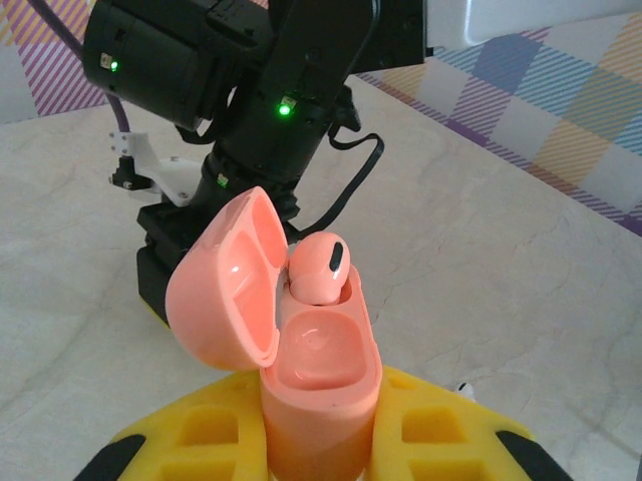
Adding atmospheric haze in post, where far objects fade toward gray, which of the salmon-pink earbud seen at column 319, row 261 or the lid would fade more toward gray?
the salmon-pink earbud
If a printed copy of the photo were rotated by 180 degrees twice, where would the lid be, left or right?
left
